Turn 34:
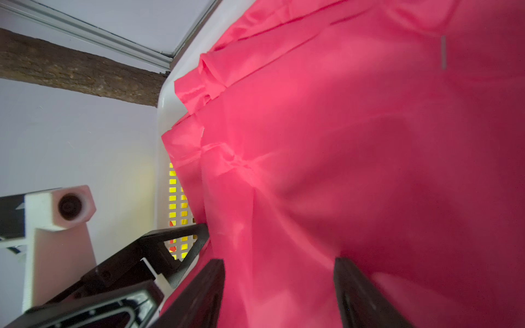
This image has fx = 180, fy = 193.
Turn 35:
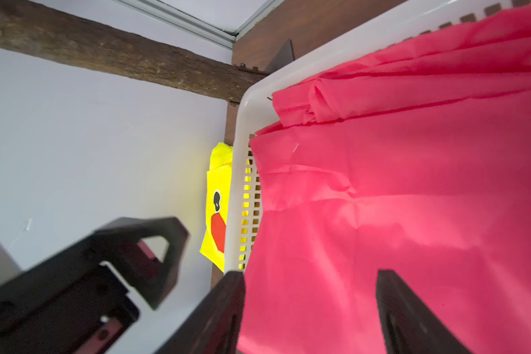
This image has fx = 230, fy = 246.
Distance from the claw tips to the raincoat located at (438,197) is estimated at ten centimetres.
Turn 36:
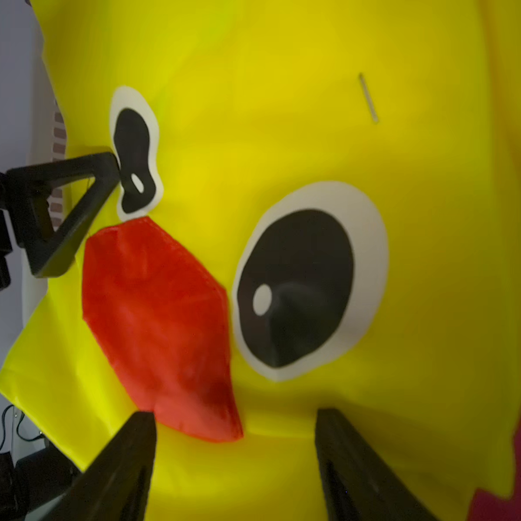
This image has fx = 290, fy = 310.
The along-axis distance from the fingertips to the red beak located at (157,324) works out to four centimetres.
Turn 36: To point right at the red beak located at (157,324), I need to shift three centimetres left and one centimetre up.
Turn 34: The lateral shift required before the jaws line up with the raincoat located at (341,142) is three centimetres right.
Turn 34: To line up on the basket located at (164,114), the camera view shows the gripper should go up.
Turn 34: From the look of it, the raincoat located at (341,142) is nine centimetres from the camera.
